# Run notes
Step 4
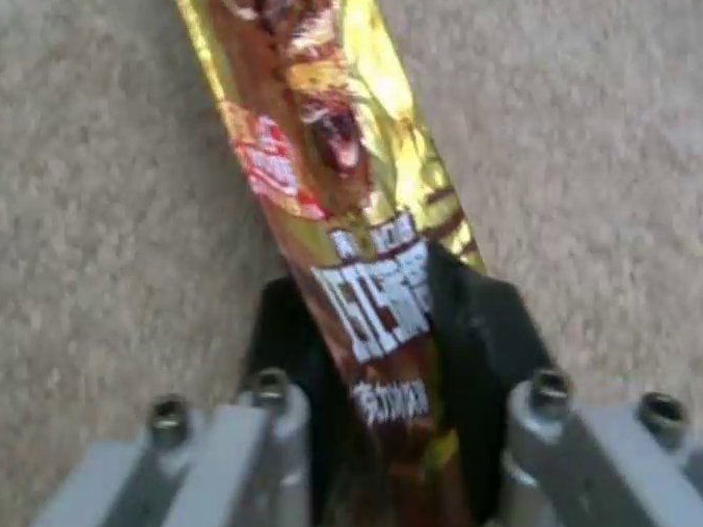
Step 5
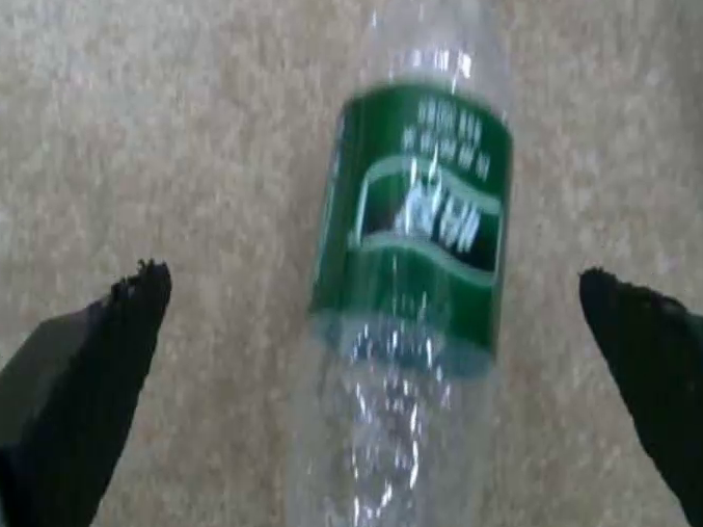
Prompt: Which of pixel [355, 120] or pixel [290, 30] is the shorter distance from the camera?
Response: Pixel [355, 120]

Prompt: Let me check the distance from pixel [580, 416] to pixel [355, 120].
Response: 12.0 cm

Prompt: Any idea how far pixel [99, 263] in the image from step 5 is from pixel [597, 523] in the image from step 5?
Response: 19.7 cm

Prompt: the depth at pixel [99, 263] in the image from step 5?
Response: 18.9 cm

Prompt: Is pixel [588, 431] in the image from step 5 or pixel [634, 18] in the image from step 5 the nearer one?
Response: Pixel [588, 431] in the image from step 5

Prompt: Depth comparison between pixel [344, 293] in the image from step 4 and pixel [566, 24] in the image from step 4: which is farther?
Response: Pixel [566, 24] in the image from step 4

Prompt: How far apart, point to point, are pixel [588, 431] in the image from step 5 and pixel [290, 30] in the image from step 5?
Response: 17.5 cm

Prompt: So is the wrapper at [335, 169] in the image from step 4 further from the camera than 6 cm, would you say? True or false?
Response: True

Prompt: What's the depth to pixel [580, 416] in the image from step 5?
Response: 19.3 cm

